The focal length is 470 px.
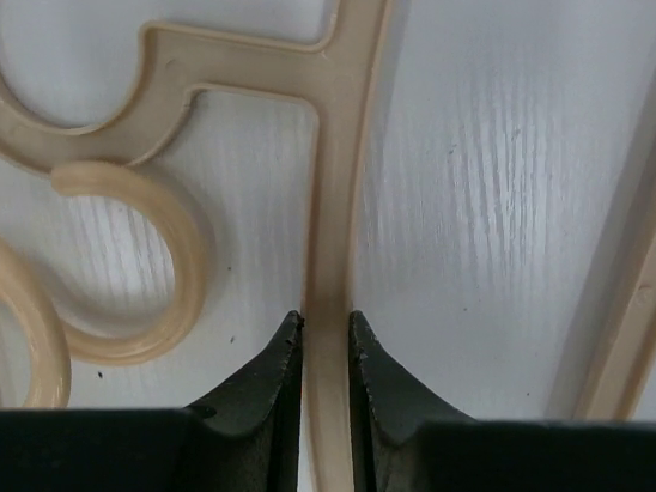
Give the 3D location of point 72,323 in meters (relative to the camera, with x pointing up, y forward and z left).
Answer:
(-0.027, 0.161, 0.088)

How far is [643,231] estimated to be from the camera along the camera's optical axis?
140 millimetres

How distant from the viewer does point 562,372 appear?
0.503 ft

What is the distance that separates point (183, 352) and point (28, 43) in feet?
0.346

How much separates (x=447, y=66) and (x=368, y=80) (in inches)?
0.89

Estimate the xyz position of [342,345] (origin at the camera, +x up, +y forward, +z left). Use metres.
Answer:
(-0.033, 0.155, -0.005)

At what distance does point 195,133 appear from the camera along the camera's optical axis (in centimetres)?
14.2

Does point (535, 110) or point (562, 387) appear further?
point (562, 387)

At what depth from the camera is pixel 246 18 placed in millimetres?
134

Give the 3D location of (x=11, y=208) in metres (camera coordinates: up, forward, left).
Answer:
(0.012, 0.152, 0.102)

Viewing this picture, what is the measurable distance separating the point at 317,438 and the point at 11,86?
149mm

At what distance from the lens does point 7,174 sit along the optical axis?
15.0 centimetres

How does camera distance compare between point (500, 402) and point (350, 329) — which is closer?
point (350, 329)

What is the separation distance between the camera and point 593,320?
0.148 metres

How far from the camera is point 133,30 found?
5.37 inches

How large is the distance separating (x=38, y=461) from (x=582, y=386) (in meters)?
0.164

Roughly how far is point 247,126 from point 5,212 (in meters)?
0.085

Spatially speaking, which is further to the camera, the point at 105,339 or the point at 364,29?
the point at 105,339

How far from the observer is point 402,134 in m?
0.139

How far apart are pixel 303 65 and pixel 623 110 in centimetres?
9.3

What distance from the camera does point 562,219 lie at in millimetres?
141
